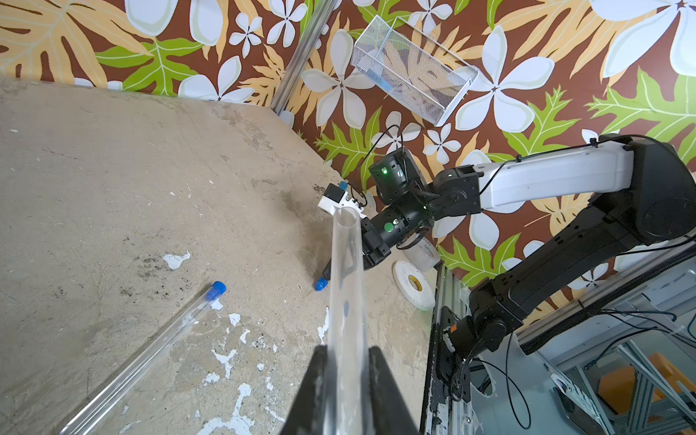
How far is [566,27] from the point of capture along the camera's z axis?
556 millimetres

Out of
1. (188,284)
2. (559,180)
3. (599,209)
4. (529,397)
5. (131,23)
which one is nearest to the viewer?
(188,284)

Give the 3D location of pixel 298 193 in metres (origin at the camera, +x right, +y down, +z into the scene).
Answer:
(-0.111, -0.049, 0.575)

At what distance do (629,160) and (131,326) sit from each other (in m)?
0.589

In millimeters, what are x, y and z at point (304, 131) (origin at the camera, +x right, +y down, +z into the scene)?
(-150, -276, 882)

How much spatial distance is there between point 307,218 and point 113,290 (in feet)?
1.053

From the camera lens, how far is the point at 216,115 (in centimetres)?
58.9

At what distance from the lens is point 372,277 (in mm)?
533

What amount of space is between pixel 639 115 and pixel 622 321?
1.439ft

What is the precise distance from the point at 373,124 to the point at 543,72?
42.0 cm

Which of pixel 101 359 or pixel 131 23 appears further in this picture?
pixel 131 23

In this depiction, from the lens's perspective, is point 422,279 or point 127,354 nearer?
point 127,354

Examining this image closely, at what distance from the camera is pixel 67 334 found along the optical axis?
0.213 meters

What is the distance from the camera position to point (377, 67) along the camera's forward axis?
63.0 centimetres

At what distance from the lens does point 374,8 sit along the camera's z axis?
0.696 meters

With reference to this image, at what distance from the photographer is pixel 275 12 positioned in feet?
2.075

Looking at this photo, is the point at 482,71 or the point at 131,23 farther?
the point at 482,71

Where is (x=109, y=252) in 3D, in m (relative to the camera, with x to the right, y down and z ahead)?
(-0.254, 0.035, 0.272)

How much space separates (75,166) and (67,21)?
230 millimetres

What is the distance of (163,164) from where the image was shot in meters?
0.396

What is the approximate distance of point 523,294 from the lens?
0.435 meters

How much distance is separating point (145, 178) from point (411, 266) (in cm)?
56.1

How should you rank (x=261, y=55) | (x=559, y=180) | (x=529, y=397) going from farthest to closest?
(x=261, y=55) > (x=529, y=397) > (x=559, y=180)
